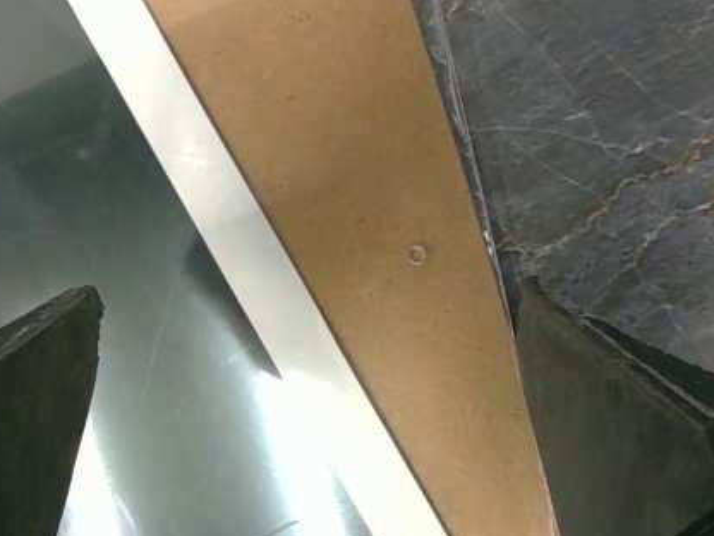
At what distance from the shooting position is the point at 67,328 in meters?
0.13

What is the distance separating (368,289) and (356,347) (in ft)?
0.04

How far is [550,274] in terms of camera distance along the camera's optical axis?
0.502ft

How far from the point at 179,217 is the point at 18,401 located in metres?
0.07

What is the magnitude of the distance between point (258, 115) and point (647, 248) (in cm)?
8.4

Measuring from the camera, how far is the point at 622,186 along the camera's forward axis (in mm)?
146

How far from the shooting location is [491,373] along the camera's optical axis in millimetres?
158

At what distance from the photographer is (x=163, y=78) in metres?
0.16

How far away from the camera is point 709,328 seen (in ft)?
0.48

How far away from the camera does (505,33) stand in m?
0.15

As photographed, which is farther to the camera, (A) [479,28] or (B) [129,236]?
(B) [129,236]

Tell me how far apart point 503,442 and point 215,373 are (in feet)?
0.22

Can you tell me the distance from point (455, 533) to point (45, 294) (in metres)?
0.11

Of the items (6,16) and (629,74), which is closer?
(629,74)

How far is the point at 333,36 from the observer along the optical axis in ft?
0.50

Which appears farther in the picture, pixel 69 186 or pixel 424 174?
pixel 69 186

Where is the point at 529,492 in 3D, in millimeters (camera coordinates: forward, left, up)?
(161, -36, -47)

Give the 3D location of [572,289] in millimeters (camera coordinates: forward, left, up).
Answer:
(153, -43, -4)

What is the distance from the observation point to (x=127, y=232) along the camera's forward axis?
0.572 ft

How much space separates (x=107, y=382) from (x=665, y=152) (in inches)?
5.43

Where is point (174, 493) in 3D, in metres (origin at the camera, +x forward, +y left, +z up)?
(0.186, 0.046, -0.056)
